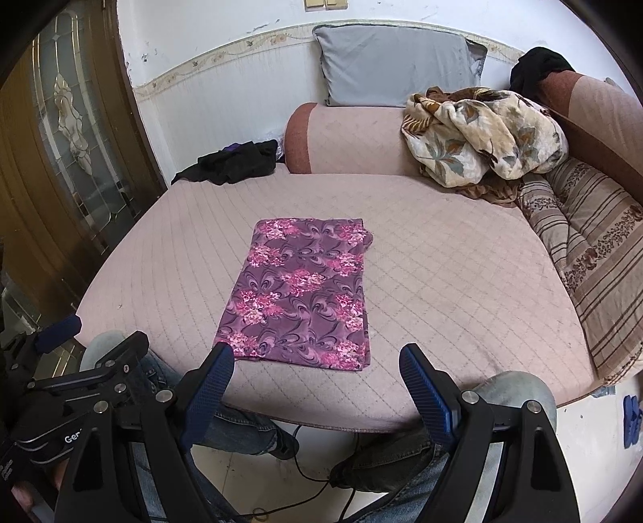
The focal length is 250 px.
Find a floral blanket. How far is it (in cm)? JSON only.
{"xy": [295, 305], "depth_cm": 36.2}
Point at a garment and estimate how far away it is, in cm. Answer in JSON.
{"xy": [248, 160], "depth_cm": 74.6}
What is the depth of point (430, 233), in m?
0.50
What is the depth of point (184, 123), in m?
0.94
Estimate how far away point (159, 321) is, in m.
0.40
